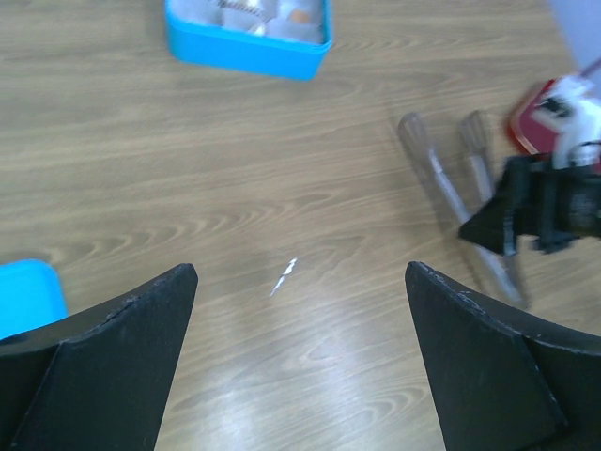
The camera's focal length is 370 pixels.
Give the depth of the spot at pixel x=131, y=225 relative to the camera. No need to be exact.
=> Approximately 37 cm
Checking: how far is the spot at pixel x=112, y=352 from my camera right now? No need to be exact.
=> Approximately 8 cm
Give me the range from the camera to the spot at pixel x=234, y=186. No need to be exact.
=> Approximately 41 cm
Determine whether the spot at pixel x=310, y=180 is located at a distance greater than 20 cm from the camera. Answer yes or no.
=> Yes
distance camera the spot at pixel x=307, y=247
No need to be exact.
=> Approximately 41 cm
